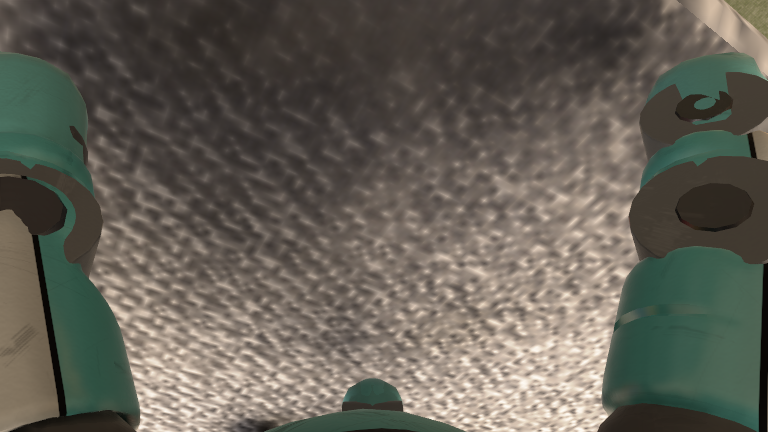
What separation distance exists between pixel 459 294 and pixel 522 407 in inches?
3.70

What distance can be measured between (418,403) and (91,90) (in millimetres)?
186

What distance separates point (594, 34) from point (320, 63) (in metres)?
0.07

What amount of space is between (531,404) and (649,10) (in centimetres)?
18.4

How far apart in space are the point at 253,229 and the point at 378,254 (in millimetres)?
42

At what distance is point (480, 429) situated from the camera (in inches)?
9.62

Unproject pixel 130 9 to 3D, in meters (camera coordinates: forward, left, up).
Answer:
(0.109, 0.059, 0.048)

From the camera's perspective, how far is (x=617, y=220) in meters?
0.15

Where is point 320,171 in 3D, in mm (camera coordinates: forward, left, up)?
(139, 19, 13)

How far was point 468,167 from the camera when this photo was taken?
0.457 ft

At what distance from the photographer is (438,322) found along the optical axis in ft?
0.61

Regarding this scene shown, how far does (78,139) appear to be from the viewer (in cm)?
8.9

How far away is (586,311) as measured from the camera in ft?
0.60

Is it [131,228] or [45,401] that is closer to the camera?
[45,401]

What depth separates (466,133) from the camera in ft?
0.43

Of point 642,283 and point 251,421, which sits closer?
point 642,283

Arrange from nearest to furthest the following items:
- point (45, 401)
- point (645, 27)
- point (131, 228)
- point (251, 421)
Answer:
point (45, 401), point (645, 27), point (131, 228), point (251, 421)

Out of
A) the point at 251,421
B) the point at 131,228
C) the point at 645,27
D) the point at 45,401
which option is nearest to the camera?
the point at 45,401

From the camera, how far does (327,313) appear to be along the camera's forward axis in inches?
7.13

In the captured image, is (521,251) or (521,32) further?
(521,251)

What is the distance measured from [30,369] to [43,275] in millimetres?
13

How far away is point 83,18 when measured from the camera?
0.361 ft

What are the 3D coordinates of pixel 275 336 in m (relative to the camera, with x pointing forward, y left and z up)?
(0.190, 0.044, -0.049)
